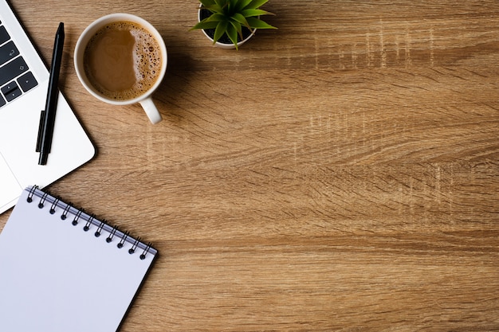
From where the picture was taken, the point at (193, 6) is about 81.3 cm away.
Seen from the camera, the white coffee cup at (92, 90) lies at a depth of 77.1 cm.
Going straight from the black pen at (51, 102) to the pen clip at (41, 130) covers 3.0 cm.
The z-distance from the camera to the coffee at (123, 60) is 79.3 cm.
